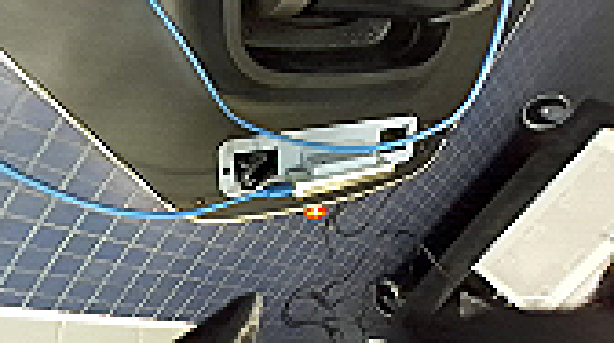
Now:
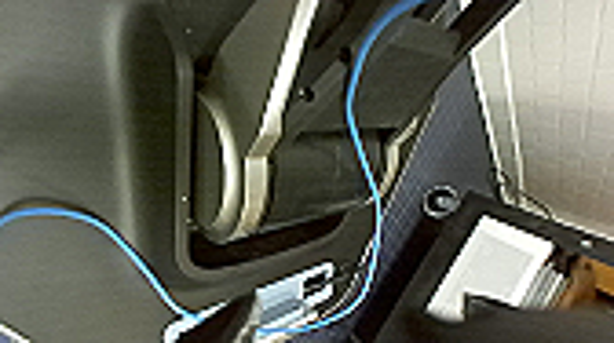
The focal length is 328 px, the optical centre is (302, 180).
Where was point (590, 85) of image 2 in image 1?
out of view
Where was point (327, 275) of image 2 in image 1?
[409, 131]
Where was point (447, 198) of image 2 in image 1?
[556, 109]
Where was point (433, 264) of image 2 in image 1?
[524, 182]
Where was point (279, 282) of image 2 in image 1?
[352, 125]
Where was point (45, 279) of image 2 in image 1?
[79, 39]
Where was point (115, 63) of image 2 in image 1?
out of view
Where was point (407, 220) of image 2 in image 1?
[499, 132]
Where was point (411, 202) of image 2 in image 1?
[507, 111]
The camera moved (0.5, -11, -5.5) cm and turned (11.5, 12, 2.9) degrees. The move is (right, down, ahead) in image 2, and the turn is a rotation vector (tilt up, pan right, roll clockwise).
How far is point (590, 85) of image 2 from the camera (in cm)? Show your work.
Same point in image 1: out of view, so can't triangulate
Depth ≈ 110.7 cm
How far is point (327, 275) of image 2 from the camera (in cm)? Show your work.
Same point in image 1: (409, 131)
Lens distortion: small
Corrected for the turn = (409, 131) rotated by (-11.5, -12, -2.9) degrees = (335, 195)
Shift in y = 195 - 275 = -80 px
Pixels from centre = 195 - 180 = 15 px
Depth = (focal length * move down - pixels from centre * move ahead) / shift = (328 * (-11) - 15 * (-5.5)) / (-80) = (-3608 - (-82.5)) / (-80) = -3525.5 / (-80) = 44.1 cm
